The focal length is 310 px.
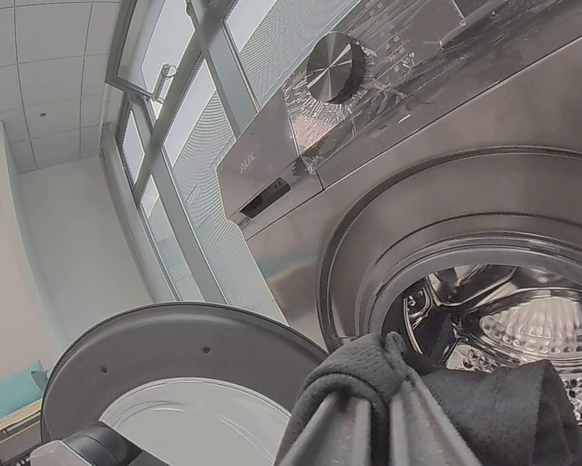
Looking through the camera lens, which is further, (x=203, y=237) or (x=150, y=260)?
(x=150, y=260)

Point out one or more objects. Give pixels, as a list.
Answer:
- fabric (502, 411)

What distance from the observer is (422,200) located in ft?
0.758

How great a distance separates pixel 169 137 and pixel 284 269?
2516 millimetres

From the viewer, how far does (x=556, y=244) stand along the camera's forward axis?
0.156m

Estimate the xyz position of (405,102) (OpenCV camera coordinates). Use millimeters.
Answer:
(79, -94, 198)

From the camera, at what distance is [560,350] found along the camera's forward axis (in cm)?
40.4

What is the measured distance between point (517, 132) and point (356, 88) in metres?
0.126

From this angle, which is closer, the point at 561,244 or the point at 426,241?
the point at 561,244

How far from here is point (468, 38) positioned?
144mm

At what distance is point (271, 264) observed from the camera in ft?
1.429

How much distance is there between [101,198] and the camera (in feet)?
11.835

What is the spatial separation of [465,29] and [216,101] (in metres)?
1.878

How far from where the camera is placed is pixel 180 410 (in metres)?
0.330

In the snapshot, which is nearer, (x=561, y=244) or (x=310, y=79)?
(x=561, y=244)

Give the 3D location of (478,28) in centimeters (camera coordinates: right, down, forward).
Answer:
(10.6, -12.4, 13.6)

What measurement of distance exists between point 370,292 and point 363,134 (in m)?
0.165

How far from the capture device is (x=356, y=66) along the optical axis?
0.686 ft
